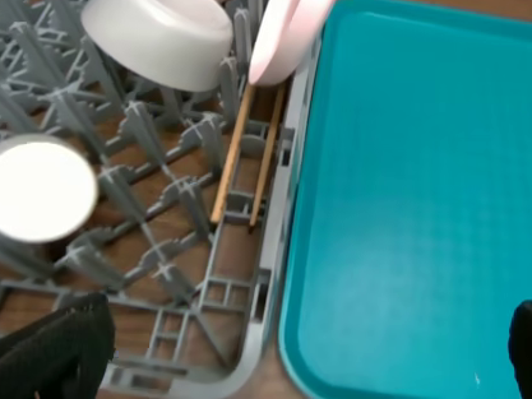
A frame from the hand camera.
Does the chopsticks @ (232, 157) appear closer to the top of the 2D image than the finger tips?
Yes.
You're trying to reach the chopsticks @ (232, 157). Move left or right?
Left.
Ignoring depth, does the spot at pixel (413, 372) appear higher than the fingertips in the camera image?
No.
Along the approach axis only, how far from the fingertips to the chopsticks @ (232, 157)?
9.4 in.
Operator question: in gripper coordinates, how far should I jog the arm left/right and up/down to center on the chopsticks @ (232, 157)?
2.6 in to the left / 2.6 in down.
